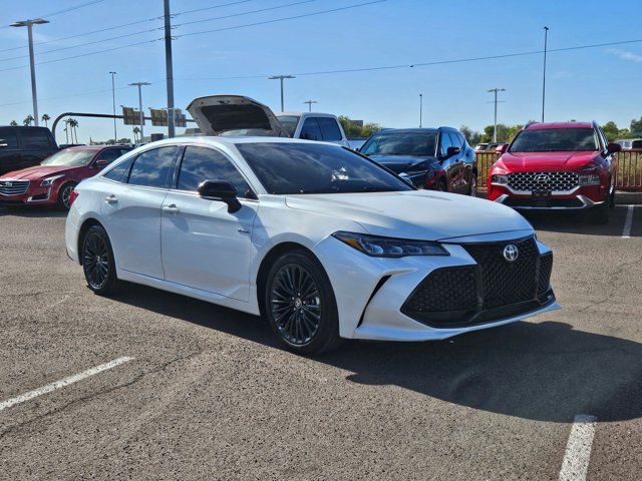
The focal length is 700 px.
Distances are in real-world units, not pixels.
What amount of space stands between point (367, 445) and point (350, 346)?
1.67m

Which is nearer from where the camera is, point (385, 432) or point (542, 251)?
point (385, 432)

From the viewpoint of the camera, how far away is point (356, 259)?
14.4 feet

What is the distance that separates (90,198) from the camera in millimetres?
6855

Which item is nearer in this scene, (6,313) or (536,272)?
(536,272)

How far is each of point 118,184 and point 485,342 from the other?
3.69 meters

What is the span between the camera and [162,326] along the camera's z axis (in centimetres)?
572

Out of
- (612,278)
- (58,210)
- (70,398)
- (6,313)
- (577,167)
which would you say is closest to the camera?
(70,398)

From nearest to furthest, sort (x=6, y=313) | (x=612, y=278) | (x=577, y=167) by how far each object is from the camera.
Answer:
(x=6, y=313)
(x=612, y=278)
(x=577, y=167)

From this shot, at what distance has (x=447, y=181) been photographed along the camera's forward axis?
12852 millimetres

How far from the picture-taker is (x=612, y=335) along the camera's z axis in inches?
210

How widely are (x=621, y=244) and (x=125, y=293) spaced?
6.88 metres

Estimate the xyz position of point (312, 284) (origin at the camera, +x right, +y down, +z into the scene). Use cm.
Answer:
(-6, 29, 465)

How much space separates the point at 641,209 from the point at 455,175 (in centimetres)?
418

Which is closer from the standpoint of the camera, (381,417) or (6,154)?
(381,417)

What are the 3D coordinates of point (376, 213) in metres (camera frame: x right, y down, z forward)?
(0.37, -0.18, 4.61)

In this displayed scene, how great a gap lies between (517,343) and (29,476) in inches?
135

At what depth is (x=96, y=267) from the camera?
6.82 m

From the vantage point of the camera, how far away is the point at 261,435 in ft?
11.7

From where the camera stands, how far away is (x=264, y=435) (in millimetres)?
3572

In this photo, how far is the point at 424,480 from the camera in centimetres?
309

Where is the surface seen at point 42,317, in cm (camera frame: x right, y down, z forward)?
(-242, 67, 606)

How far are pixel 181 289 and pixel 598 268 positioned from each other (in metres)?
4.97
